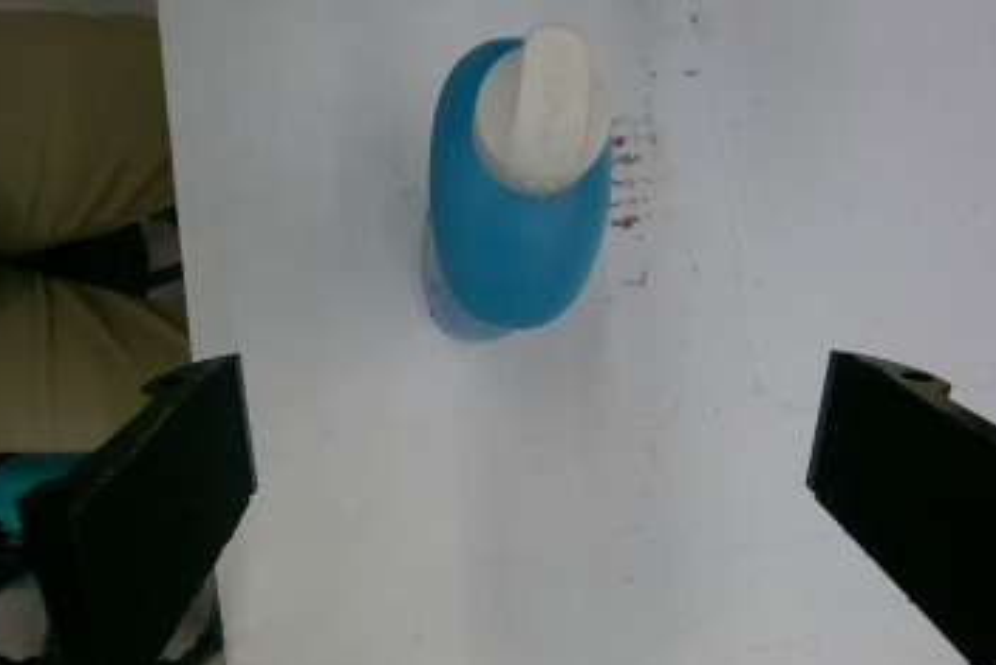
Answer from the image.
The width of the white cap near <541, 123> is 0.03 m.
